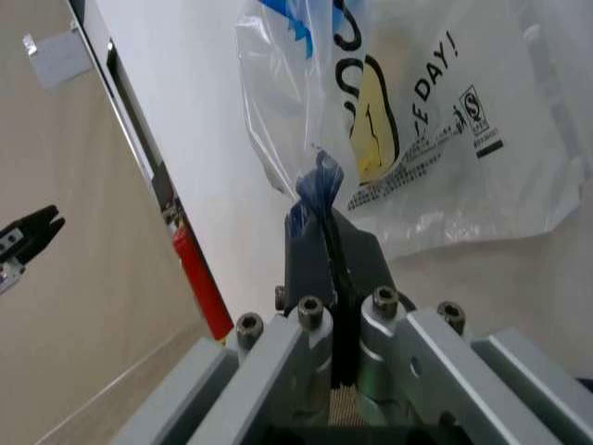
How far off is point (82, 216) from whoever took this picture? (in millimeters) about 1846 mm
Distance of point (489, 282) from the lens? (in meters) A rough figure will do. about 0.39 m
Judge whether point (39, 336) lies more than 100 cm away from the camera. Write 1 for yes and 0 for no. 1
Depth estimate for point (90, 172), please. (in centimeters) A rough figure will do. about 188 cm
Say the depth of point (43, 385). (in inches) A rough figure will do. about 67 in
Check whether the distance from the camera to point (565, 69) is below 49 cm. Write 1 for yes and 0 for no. 1
